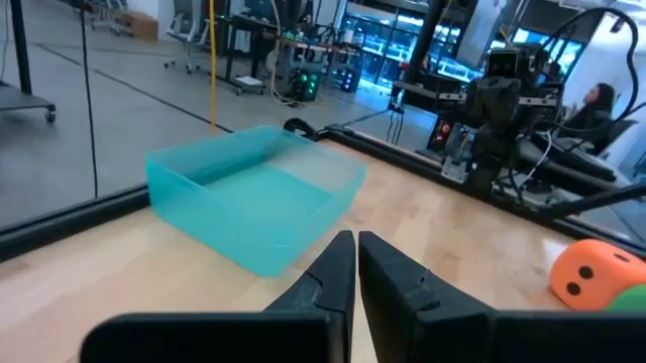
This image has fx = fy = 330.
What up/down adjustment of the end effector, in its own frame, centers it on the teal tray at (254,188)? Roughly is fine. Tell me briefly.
Move the gripper 11 cm down.
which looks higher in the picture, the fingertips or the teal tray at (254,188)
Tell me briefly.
In the picture, the teal tray at (254,188) appears higher than the fingertips.
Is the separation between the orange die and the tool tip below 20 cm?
no
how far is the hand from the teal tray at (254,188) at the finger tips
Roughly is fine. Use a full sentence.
The gap between the jaw tips and the teal tray is about 37 cm.
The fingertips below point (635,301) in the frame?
No.
